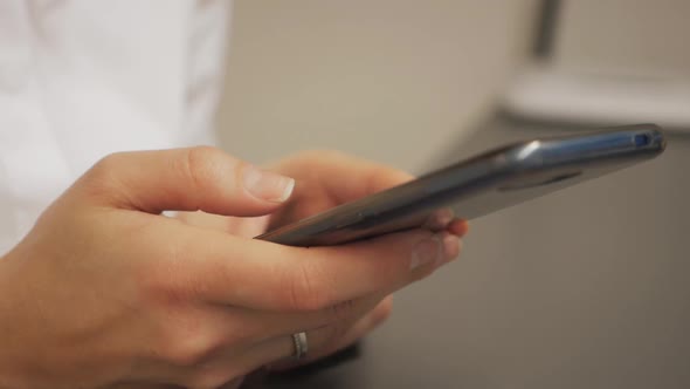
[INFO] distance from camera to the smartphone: 10.1 in
